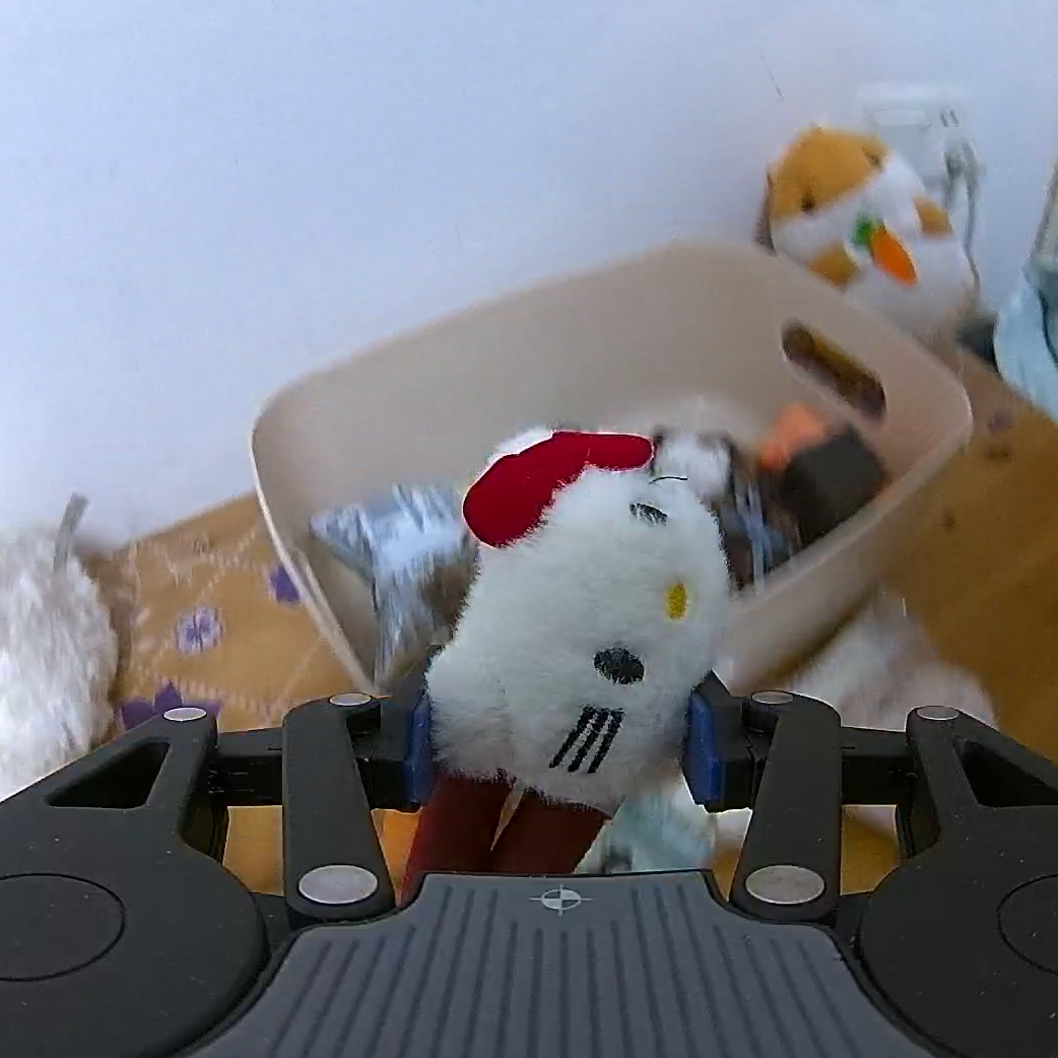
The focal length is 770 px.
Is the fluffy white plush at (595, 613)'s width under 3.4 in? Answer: yes
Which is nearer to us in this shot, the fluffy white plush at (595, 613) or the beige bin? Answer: fluffy white plush
